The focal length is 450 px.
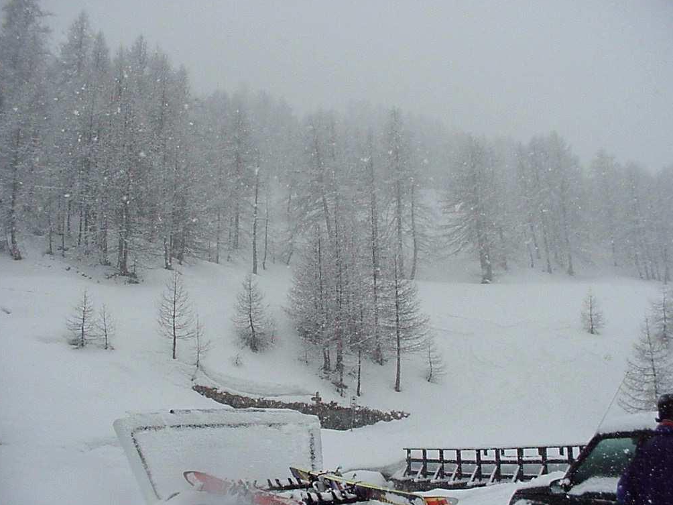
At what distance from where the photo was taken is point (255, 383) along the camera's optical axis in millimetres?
20563

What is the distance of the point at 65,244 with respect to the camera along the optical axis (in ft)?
97.2

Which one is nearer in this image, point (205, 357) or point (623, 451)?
point (623, 451)

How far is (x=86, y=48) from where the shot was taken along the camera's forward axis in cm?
4073

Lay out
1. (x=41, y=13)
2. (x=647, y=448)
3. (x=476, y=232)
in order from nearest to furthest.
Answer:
(x=647, y=448)
(x=41, y=13)
(x=476, y=232)

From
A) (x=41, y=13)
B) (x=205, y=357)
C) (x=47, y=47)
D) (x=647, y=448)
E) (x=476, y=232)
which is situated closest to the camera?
(x=647, y=448)

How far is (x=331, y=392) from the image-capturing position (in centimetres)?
2272

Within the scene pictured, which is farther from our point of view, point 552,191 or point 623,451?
point 552,191

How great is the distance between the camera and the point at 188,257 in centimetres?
3336

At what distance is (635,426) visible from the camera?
347 cm

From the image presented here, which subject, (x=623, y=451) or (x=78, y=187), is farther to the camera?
(x=78, y=187)

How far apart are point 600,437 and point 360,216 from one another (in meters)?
35.5

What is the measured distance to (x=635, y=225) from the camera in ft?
152

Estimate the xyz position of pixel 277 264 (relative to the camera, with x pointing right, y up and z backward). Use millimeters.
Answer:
(-5539, -1138, -42411)

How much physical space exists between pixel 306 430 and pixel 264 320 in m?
18.9

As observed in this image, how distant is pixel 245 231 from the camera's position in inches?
1609

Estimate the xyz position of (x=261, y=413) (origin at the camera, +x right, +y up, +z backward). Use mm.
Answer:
(-1021, -2201, -6201)

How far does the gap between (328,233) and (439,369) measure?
34.7 feet

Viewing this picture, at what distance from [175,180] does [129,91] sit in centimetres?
699

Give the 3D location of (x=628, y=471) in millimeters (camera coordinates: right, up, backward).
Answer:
(2000, -1502, -3116)

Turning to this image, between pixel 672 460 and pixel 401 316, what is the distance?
77.6 feet

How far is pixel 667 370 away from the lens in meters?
21.3

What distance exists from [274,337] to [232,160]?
21227mm
